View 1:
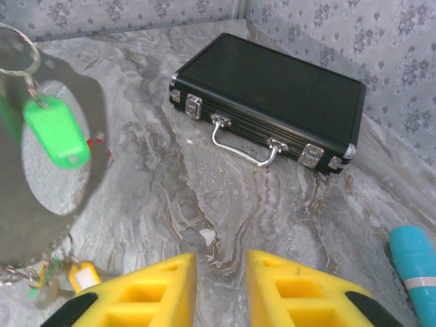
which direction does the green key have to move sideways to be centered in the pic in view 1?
Right
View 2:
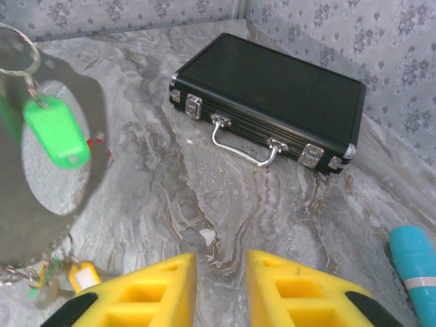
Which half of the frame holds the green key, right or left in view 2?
Left
